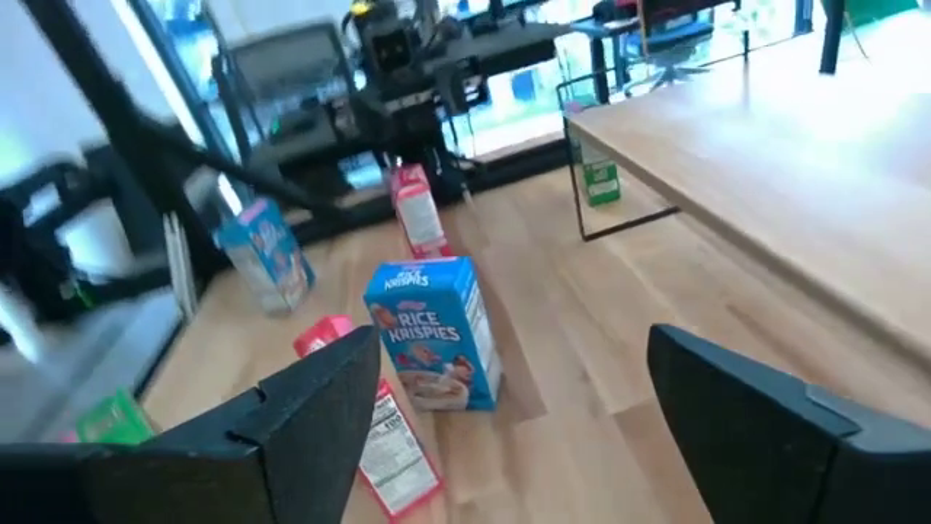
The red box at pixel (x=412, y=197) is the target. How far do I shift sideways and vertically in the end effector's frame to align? Left: 3.0 inches and down: 2.0 inches
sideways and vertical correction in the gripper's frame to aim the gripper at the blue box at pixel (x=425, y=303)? Left: 1.8 inches and down: 3.4 inches
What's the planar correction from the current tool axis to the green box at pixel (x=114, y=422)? Left: 9.1 inches and down: 5.3 inches
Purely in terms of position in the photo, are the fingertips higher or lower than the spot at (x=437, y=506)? Higher
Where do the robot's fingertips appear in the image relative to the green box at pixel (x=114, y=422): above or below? Above
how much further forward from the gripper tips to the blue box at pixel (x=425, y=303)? 8.1 inches
